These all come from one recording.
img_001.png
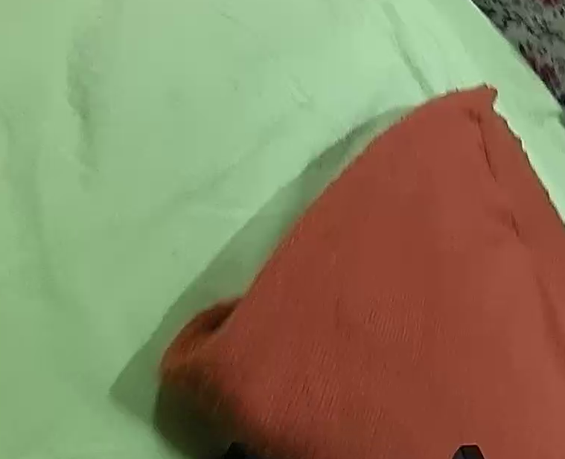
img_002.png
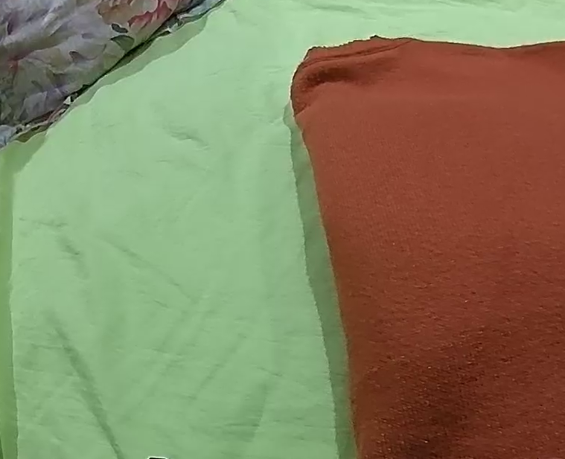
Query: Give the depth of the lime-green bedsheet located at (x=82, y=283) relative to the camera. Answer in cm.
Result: approx. 24.4 centimeters
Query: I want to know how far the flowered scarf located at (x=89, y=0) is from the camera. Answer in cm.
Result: approx. 43.3 centimeters
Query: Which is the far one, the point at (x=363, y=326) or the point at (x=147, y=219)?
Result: the point at (x=147, y=219)
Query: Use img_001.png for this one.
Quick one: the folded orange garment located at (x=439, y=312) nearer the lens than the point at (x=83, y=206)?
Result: no
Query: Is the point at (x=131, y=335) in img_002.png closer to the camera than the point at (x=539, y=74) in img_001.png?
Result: yes
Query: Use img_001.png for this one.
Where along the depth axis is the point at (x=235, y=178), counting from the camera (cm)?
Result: approx. 16.4 centimeters
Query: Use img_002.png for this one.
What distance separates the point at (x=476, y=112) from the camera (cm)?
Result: approx. 22.1 centimeters
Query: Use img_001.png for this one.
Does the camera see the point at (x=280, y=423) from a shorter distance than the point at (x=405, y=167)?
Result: yes
